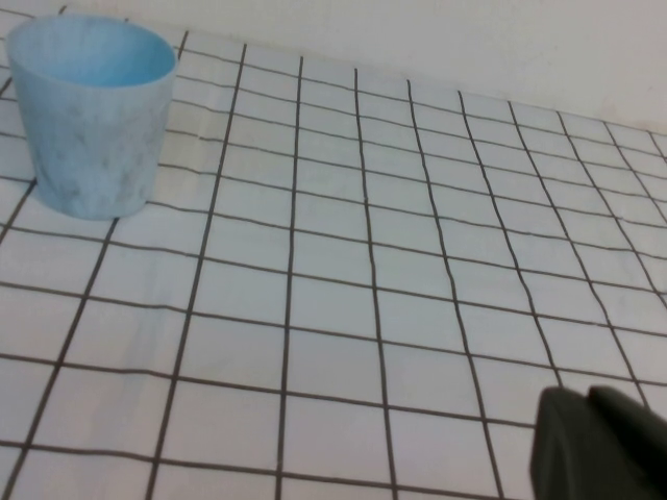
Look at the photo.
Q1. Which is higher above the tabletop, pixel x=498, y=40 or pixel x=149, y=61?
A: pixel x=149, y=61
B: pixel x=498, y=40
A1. A

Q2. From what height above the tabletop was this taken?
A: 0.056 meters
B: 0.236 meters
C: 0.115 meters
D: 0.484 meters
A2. B

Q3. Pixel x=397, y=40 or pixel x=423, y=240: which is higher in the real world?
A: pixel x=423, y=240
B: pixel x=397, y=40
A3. B

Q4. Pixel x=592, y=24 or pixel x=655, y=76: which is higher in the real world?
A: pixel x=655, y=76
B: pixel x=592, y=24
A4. B

